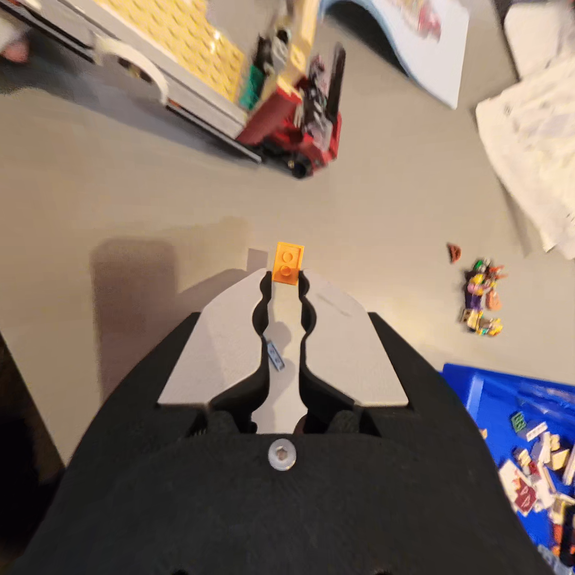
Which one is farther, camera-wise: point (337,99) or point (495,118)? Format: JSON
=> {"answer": "point (495,118)"}
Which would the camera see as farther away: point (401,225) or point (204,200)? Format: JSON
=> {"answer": "point (401,225)"}
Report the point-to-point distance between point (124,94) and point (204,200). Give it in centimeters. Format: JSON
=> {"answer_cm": 8.8}
